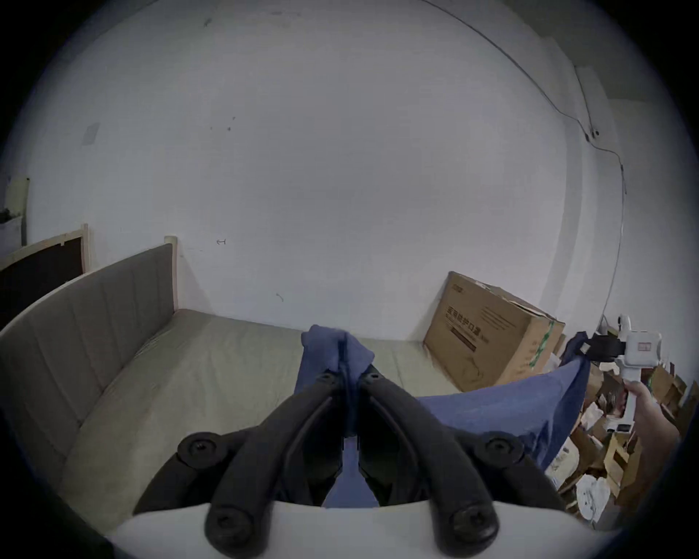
Is point x=385, y=407 less than 100 millimeters from the camera? Answer in JSON.
=> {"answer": true}
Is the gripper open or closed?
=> The gripper is closed, pinching some fabric.
Need depth of the pale beige mattress at x=188, y=370 from the camera. I need it in mm. Answer in JSON.
=> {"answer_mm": 555}
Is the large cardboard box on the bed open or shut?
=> shut
How far off is point x=483, y=139 from whoever took this picture? I need it in mm. Answer in JSON.
=> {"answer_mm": 913}
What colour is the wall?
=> The wall is white.
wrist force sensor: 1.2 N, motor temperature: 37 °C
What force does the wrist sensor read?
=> 1.2 N
